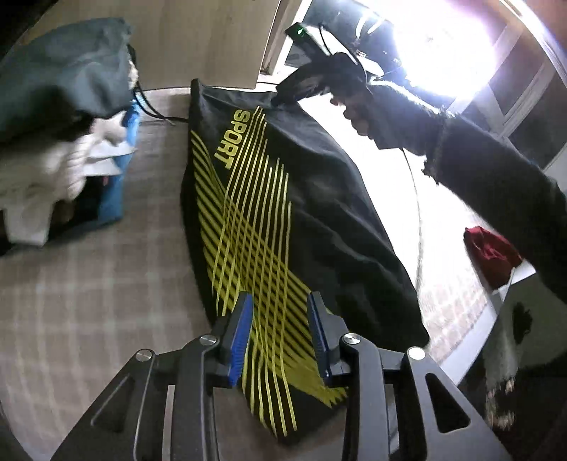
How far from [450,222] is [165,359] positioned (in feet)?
1.744

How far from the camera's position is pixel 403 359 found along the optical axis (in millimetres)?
62

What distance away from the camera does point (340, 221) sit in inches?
8.00

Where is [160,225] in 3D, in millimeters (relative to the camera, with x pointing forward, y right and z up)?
(188, -120, 13)

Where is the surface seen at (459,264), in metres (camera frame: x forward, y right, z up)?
(0.326, 0.351, -0.051)

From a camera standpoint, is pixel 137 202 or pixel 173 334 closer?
pixel 173 334

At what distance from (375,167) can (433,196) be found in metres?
0.184

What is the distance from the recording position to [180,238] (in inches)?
7.46

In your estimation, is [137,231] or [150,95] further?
[150,95]

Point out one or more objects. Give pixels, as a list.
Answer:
- black garment (311, 198)

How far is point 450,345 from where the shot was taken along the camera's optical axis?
0.229 metres

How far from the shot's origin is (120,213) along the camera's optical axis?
17.6 cm

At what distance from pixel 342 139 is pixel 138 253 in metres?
0.365

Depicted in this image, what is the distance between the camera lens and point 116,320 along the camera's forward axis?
0.135 m

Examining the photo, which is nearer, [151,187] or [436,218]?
[151,187]

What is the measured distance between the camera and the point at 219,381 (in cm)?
6.1

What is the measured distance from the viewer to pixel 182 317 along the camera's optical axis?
159mm

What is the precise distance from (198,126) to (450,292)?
1.465ft
